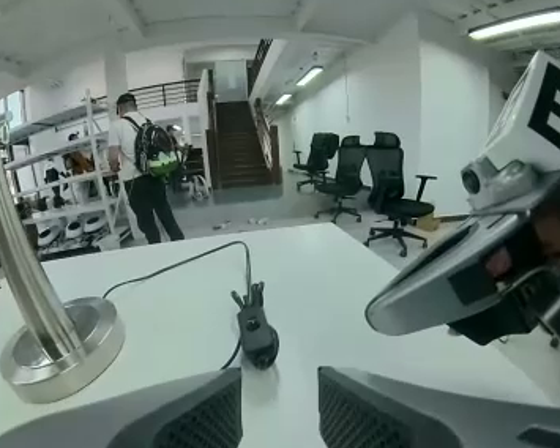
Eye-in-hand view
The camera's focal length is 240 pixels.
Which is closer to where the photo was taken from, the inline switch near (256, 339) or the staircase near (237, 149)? the inline switch
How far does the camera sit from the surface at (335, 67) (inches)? 165.3 inches
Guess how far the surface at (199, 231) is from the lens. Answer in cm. 318.2 centimeters
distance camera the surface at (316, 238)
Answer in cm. 48.8 centimeters
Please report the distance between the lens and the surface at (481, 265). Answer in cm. 9.7 centimeters
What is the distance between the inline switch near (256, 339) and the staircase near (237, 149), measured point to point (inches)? 237.1 inches
